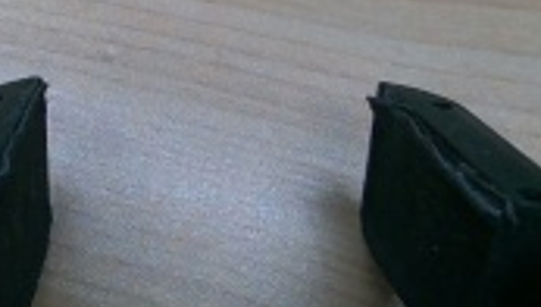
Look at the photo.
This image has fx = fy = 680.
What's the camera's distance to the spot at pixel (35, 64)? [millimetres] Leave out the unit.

116

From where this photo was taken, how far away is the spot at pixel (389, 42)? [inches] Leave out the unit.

5.1

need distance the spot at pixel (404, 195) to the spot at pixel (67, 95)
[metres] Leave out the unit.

0.060

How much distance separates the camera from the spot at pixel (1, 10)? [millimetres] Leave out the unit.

119

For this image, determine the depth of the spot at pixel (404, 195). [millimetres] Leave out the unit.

86

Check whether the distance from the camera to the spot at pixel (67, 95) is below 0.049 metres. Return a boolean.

false

